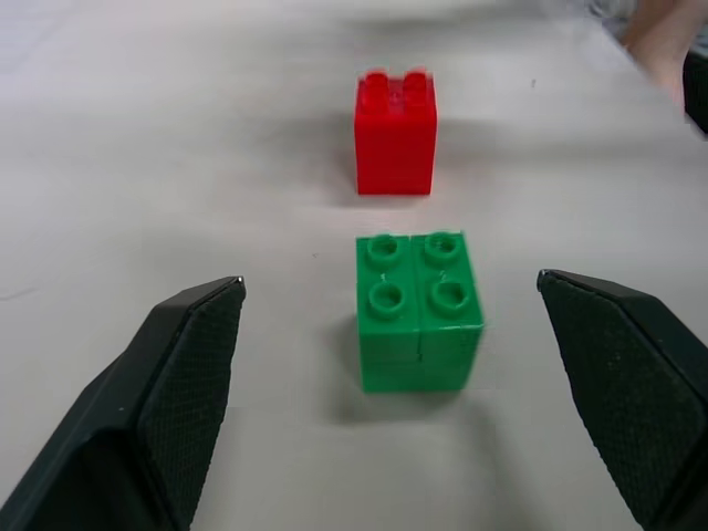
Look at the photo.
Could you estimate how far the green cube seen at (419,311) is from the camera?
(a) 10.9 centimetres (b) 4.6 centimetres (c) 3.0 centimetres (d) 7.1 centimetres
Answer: a
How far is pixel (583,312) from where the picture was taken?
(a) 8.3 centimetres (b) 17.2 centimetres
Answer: a
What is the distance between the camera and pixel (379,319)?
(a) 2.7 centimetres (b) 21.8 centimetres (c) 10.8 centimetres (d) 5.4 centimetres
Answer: c
